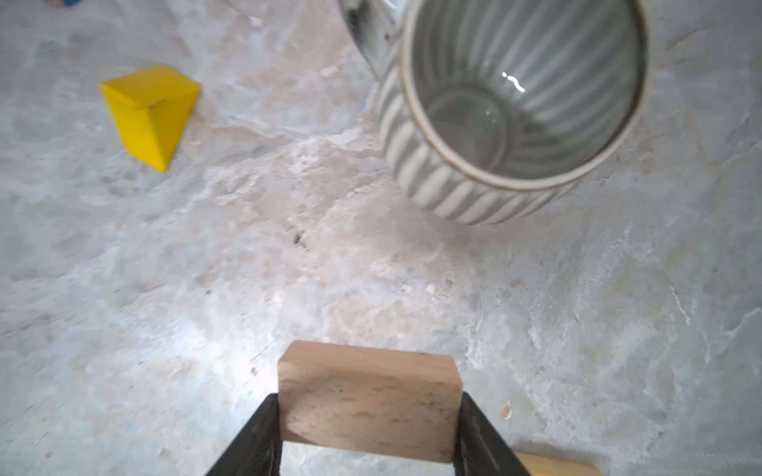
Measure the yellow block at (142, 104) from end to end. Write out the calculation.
Physical span ≈ 5.2 cm
Edges: (125, 146), (159, 65)
Span in pixels = √((159 - 125)² + (146 - 65)²) = 88 px
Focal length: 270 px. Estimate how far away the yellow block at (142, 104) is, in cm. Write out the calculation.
Distance = focal length × physical span / span in pixels = 270 × 5.2 / 88 = 16.0 cm
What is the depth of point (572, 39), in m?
0.108
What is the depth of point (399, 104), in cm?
10.1
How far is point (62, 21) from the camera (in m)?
0.173
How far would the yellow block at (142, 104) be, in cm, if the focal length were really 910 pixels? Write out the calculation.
Distance = focal length × physical span / span in pixels = 910 × 5.2 / 88 = 53.8 cm
